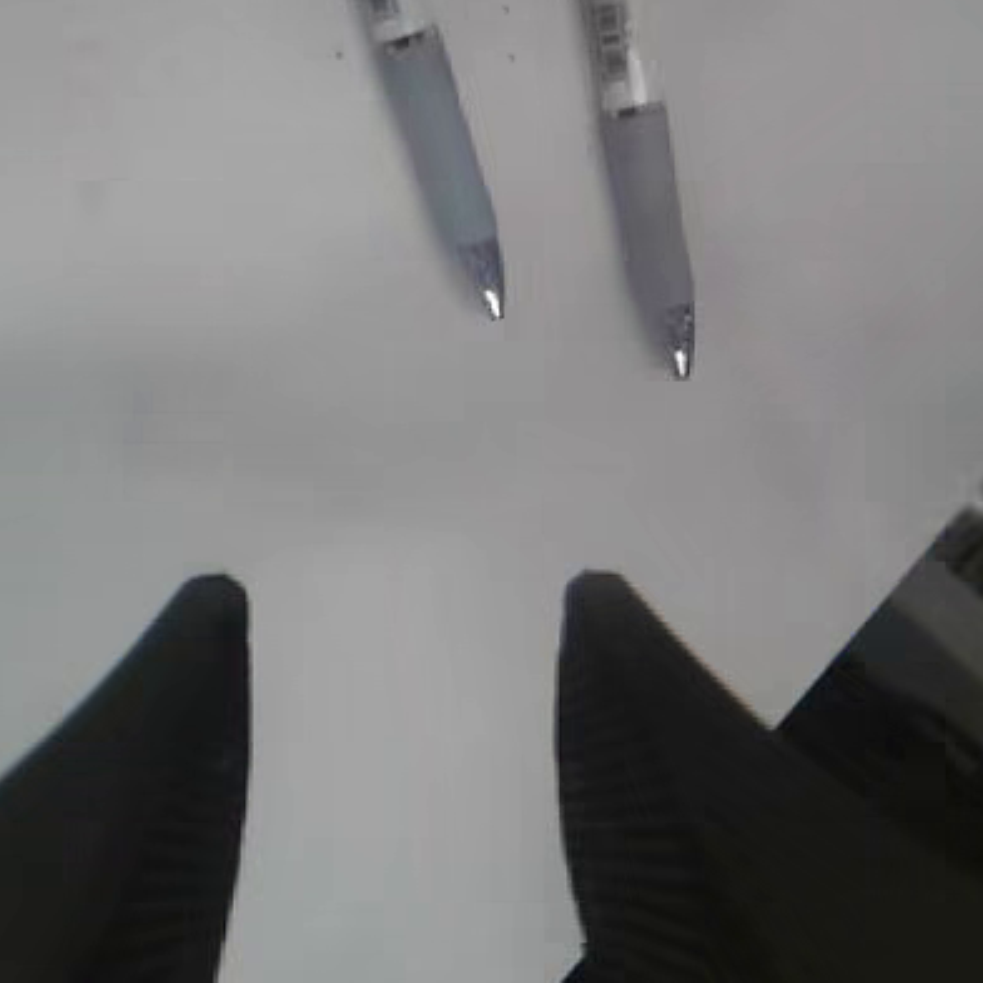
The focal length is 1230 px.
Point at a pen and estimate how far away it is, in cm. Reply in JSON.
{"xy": [437, 104], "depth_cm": 22.3}
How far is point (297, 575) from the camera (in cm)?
23.8
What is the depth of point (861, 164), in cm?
25.4
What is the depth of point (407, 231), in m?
0.232
